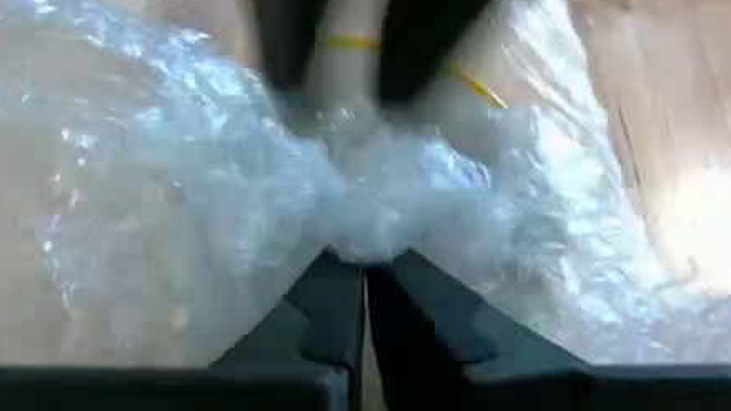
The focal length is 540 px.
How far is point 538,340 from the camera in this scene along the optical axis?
6.8 centimetres

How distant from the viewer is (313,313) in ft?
0.232

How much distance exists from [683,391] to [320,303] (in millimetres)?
45

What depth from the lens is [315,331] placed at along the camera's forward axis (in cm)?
6.6

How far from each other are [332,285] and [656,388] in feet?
0.159

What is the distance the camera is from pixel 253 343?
0.063m

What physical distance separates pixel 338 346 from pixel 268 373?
1.07 inches

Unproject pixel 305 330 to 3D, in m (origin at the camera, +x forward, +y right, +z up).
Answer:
(0.066, -0.007, -0.015)

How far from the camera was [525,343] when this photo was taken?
6.7 cm

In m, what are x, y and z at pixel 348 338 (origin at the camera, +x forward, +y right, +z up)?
(0.066, -0.002, -0.016)

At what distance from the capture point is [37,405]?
35 mm

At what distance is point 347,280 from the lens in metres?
0.082

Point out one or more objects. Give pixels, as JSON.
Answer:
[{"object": "clear bubble wrap", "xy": [129, 185]}]

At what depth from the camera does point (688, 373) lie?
0.127 ft
